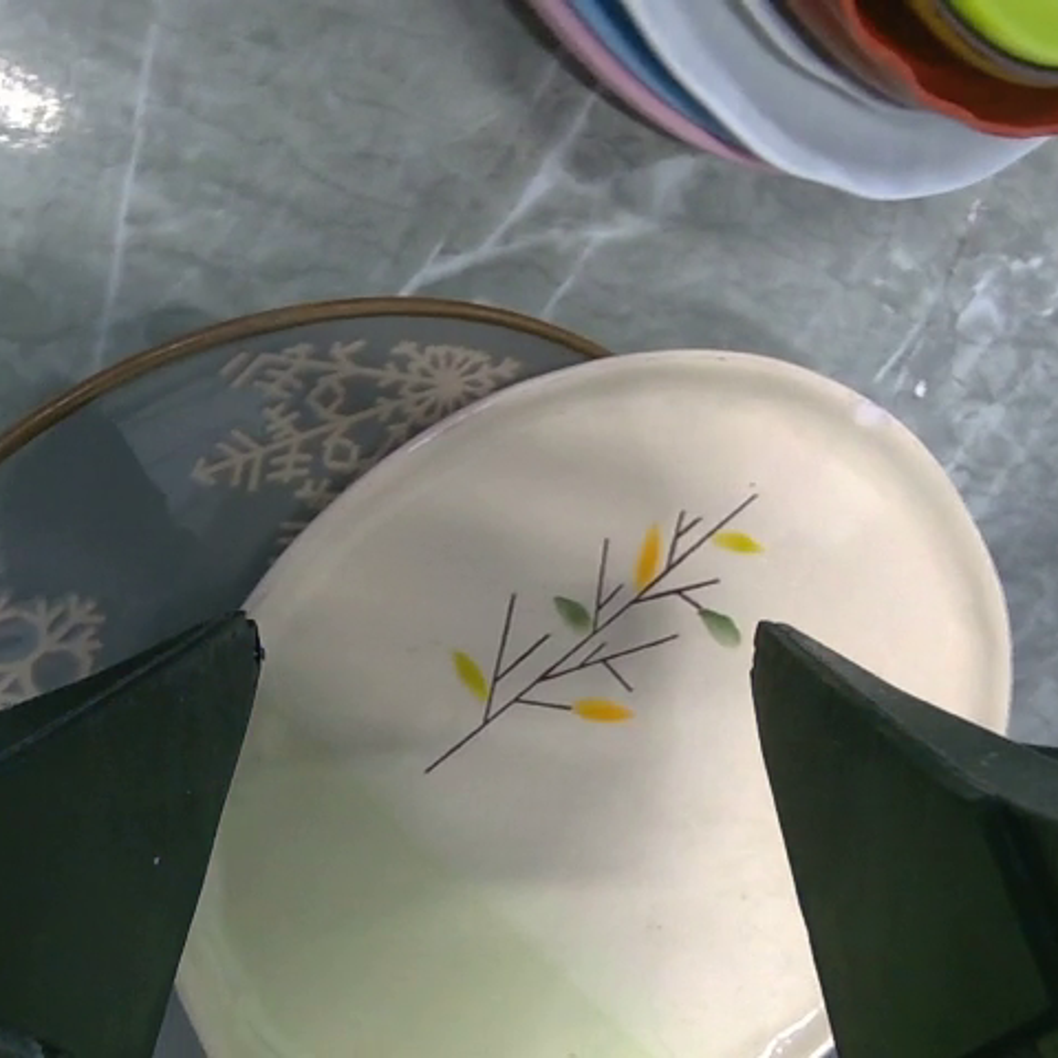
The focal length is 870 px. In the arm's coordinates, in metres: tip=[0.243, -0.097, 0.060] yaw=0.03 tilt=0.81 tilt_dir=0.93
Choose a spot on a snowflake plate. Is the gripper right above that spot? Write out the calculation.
Snowflake plate: at (100, 508)
Spot straight below the gripper: (433, 591)
Gap right in the picture ≈ -0.056 m
Gap up in the picture ≈ 0.022 m
Picture right, in the arm's axes = (cos(yaw), sin(yaw)) = (cos(0.03), sin(0.03)) = (1.000, 0.030)
Picture up, in the arm's axes = (-sin(yaw), cos(yaw)) = (-0.030, 1.000)
Move = gap right * picture right + gap up * picture up = -0.056 * (1.000, 0.030) + 0.022 * (-0.030, 1.000) = (-0.057, 0.020) m
Target = tip + move = (0.243, -0.097) + (-0.057, 0.020) = (0.186, -0.077) m
Distance to move = sqrt((-0.057)^2 + 0.020^2) = 0.060 m
Lined up (within 0.02 m)? 0.060 >= 0.02, so no
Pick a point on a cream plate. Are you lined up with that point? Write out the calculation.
Cream plate: at (651, 726)
Spot straight below the gripper: (433, 591)
Gap right in the picture ≈ 0.050 m
Gap up in the picture ≈ -0.041 m
Picture right, in the arm's axes = (cos(yaw), sin(yaw)) = (cos(0.03), sin(0.03)) = (1.000, 0.030)
Picture up, in the arm's axes = (-sin(yaw), cos(yaw)) = (-0.030, 1.000)
Move = gap right * picture right + gap up * picture up = 0.050 * (1.000, 0.030) + (-0.041) * (-0.030, 1.000) = (0.051, -0.040) m
Target = tip + move = (0.243, -0.097) + (0.051, -0.040) = (0.294, -0.137) m
Distance to move = sqrt(0.051^2 + (-0.040)^2) = 0.065 m
Lined up (within 0.02 m)? 0.065 >= 0.02, so no
